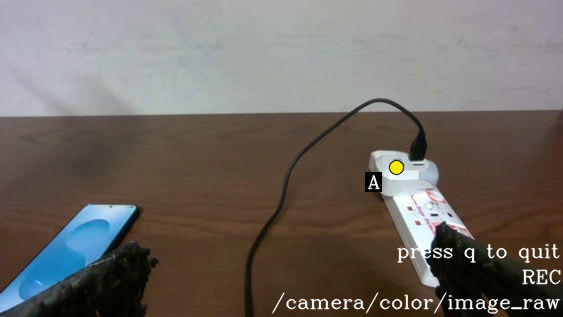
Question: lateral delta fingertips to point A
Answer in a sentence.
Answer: Centering the tool tip on point A calls for a sideways translation of 13.3 cm to the right.

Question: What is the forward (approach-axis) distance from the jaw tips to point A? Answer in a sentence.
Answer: Measured along the approach axis, the fingertips are short of point A by 22.2 cm.

